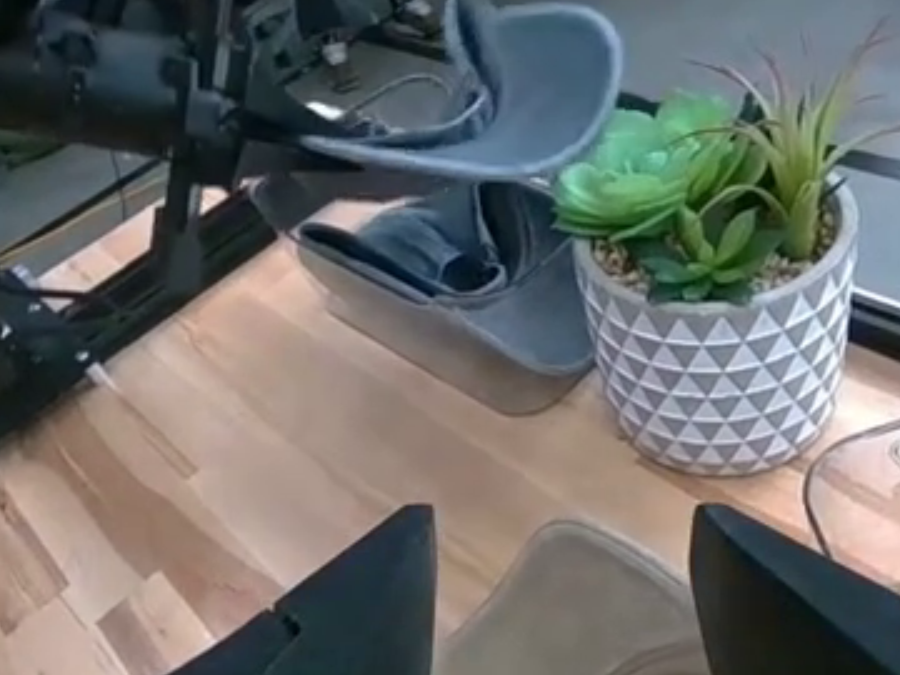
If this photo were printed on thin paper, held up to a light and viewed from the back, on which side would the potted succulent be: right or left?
left
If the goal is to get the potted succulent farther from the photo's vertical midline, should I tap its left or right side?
left
